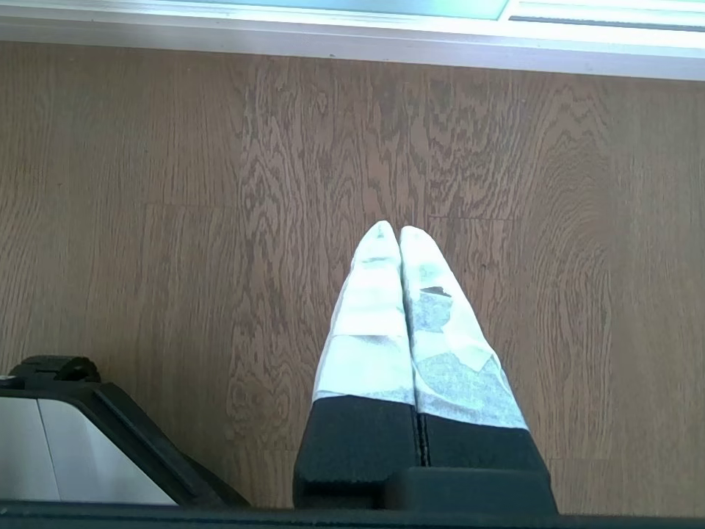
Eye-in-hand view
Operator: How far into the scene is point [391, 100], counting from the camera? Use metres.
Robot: Somewhere near 0.671m.
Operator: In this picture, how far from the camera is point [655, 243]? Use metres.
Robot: Approximately 0.665m.
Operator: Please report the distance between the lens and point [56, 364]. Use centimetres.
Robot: The depth is 55.3cm.
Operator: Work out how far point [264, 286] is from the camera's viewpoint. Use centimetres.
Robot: Its depth is about 64.5cm.
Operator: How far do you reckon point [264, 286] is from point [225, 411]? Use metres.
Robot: I get 0.174m.
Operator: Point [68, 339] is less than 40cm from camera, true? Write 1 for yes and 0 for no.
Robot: 0
